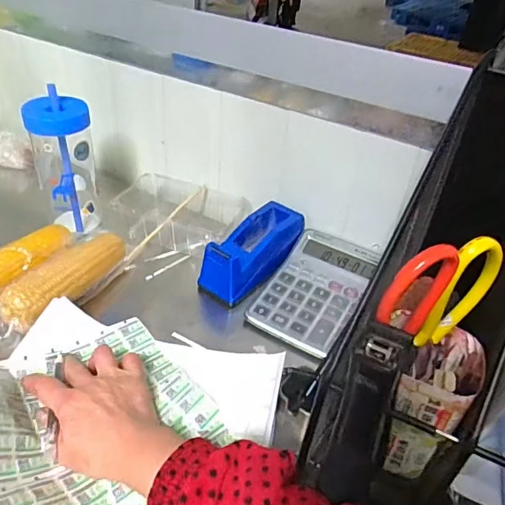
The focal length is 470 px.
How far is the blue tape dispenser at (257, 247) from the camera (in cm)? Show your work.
Opposite edges: (201, 291), (296, 211)
True span: about 16.1 cm
Span in the image = sqrt((296 - 201)^2 + (291 - 211)^2) = 124 px
Depth = focal length * true span / span in the image = 470 * 16.1 / 124 = 61.0 cm
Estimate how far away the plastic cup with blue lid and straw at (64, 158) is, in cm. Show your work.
Opposite edges: (48, 84), (88, 233)
True span: about 21.1 cm
Span in the image = sqrt((88 - 48)^2 + (233 - 84)^2) = 154 px
Depth = focal length * true span / span in the image = 470 * 21.1 / 154 = 64.4 cm
